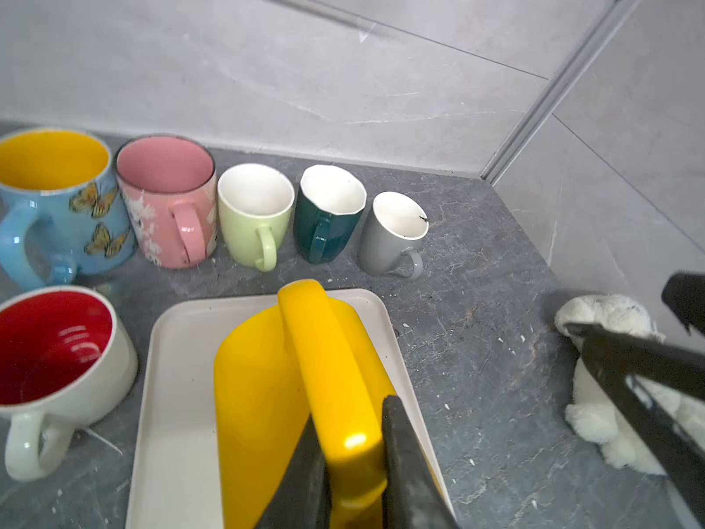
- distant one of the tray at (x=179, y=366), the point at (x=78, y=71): point at (x=78, y=71)
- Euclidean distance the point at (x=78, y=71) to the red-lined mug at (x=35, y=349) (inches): 15.1
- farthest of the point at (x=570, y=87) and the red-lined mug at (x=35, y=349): point at (x=570, y=87)
